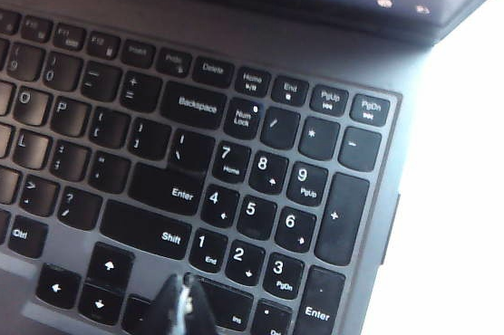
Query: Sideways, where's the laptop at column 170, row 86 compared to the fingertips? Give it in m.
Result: left by 0.014
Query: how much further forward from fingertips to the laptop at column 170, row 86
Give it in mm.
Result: 94
